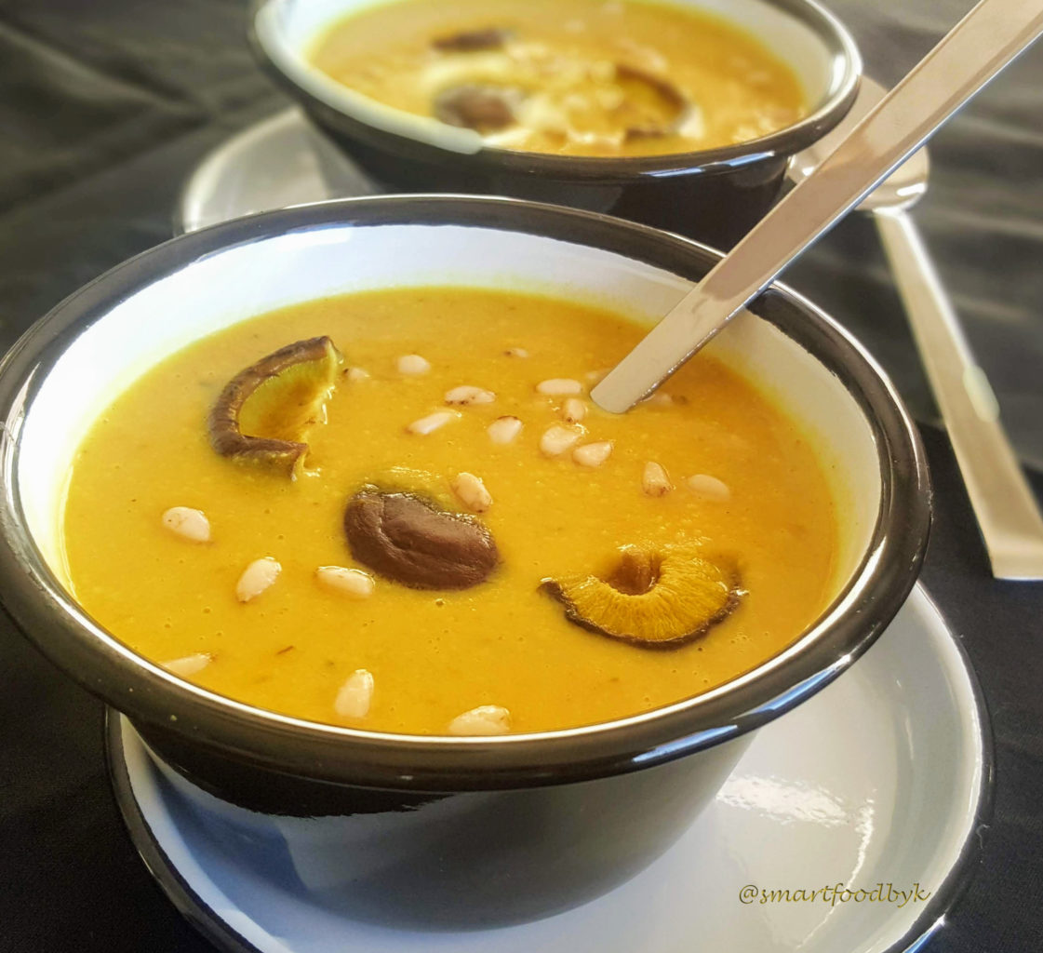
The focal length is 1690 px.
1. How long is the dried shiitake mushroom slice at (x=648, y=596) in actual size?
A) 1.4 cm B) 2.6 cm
B
